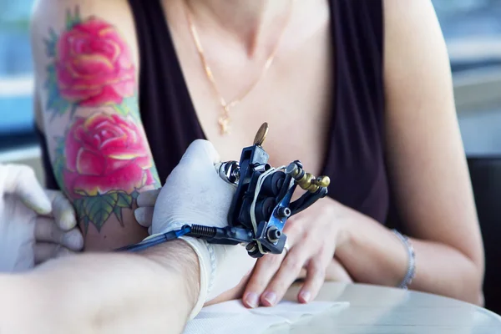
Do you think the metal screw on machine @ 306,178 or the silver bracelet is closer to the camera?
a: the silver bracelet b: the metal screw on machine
b: the metal screw on machine
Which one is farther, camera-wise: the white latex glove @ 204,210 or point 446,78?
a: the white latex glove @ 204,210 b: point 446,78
b: point 446,78
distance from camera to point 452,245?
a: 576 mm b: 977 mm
b: 977 mm
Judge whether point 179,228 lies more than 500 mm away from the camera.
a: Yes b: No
a: Yes
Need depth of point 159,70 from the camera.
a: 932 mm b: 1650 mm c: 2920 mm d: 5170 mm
a: 932 mm
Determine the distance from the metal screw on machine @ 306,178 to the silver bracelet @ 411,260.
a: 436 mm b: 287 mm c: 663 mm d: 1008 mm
b: 287 mm
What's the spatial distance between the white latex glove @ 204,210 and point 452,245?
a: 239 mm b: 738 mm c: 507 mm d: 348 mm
d: 348 mm
